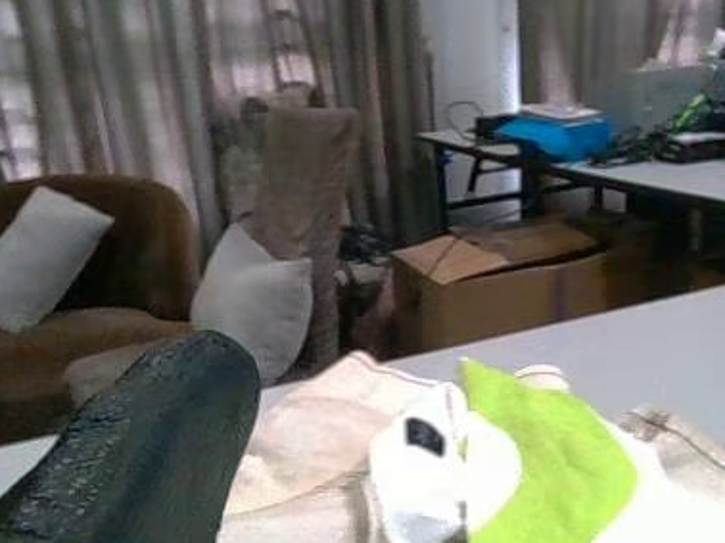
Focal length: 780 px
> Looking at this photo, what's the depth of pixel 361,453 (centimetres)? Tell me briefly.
Pixel 361,453 appears at a camera distance of 43.9 cm.
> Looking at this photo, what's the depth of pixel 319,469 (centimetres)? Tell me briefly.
Pixel 319,469 appears at a camera distance of 44.1 cm.
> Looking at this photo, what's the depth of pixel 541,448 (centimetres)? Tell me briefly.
Pixel 541,448 appears at a camera distance of 39.9 cm.
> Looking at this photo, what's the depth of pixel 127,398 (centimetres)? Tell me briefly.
Pixel 127,398 appears at a camera distance of 7.7 cm.
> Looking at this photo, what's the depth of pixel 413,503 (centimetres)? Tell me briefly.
Pixel 413,503 appears at a camera distance of 35.3 cm.
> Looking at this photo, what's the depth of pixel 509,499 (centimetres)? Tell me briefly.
Pixel 509,499 appears at a camera distance of 35.8 cm.
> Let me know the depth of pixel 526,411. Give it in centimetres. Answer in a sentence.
The distance between the camera and pixel 526,411 comes out to 43.9 cm.
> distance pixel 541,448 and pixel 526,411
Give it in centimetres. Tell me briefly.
The Euclidean distance from pixel 541,448 to pixel 526,411 measures 4.1 cm.
